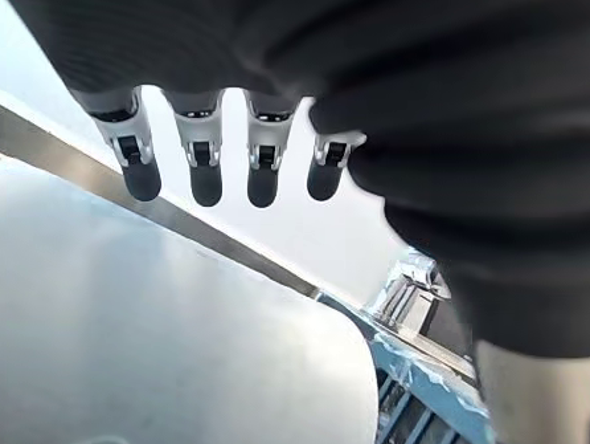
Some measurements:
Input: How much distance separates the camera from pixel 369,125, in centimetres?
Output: 7.1 cm
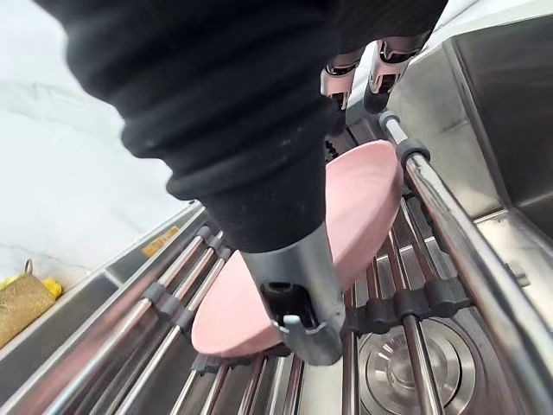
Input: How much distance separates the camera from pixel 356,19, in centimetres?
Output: 7.0 cm
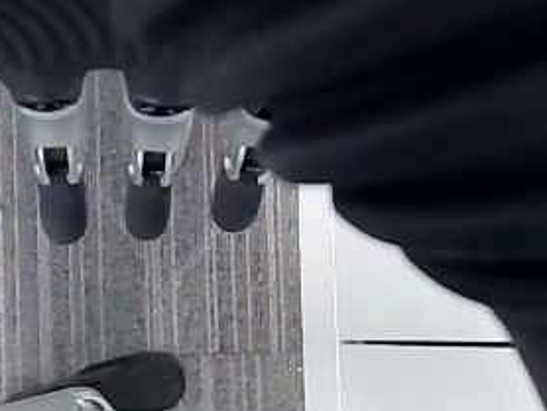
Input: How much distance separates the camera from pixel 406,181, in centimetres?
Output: 7.5 cm
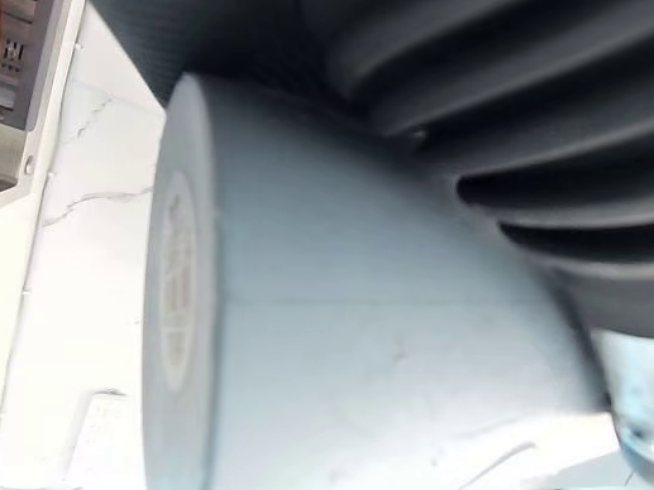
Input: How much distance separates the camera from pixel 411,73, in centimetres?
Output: 5.9 cm
